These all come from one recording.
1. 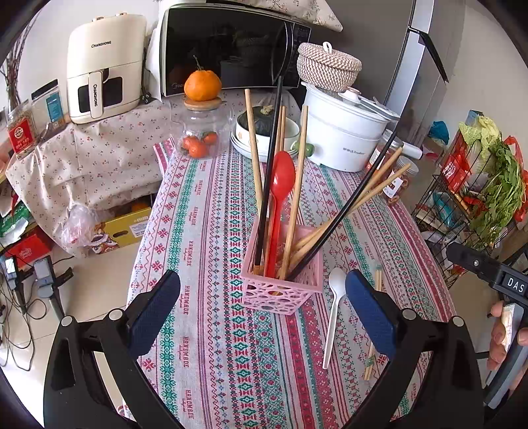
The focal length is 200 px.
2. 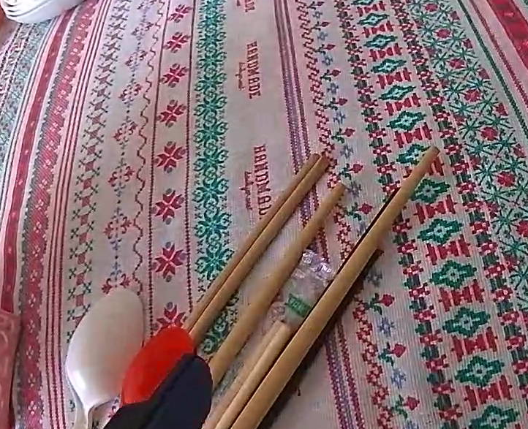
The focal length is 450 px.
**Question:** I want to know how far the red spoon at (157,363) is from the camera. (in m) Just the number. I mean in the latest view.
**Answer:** 0.164

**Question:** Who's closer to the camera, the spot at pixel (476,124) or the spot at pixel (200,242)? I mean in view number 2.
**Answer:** spot at pixel (476,124)

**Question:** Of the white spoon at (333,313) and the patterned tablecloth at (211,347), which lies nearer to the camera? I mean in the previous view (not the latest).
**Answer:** patterned tablecloth

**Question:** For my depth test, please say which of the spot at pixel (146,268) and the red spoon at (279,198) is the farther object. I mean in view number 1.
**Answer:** spot at pixel (146,268)

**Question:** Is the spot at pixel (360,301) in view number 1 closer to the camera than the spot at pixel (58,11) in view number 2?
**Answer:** yes

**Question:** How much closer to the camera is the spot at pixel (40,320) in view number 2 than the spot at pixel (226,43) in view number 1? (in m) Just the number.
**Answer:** 0.154

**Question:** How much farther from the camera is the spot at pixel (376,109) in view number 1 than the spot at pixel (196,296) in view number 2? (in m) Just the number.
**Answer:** 0.171

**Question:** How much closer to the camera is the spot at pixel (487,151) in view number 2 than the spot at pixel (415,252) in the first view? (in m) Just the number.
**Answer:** 0.187

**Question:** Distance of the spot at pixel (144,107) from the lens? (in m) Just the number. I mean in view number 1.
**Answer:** 0.426

